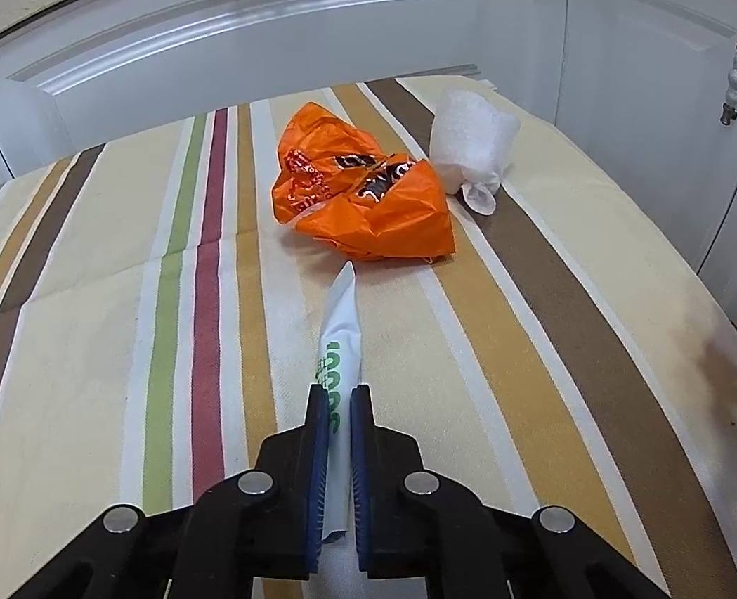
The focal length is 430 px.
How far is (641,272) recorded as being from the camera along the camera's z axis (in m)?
0.183

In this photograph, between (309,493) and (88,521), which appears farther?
(88,521)

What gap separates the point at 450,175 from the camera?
0.217m

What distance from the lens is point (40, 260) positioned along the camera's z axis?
22.7 cm

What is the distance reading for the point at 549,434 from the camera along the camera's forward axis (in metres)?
0.135

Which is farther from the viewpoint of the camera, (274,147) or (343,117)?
(343,117)

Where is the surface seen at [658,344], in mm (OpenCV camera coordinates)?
(124, 20, 154)

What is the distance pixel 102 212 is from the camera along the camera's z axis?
0.842 ft

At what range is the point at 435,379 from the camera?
0.155 metres

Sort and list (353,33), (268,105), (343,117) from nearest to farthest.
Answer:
(343,117), (268,105), (353,33)

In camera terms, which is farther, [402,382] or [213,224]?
[213,224]

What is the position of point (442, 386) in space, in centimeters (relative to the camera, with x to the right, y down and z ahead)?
(2.7, 3.1, 15.2)

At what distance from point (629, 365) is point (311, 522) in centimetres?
14.0

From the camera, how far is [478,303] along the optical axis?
7.01 inches

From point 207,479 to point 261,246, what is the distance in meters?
0.120

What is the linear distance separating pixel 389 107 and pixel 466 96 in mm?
133

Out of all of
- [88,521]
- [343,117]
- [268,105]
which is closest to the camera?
[88,521]

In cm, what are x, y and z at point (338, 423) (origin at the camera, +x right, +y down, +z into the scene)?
(-0.8, 3.5, 11.8)

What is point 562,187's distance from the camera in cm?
23.4

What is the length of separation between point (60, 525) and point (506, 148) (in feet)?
0.888

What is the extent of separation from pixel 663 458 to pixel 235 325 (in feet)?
0.586

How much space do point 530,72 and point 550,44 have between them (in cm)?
6.9

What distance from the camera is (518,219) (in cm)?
21.4
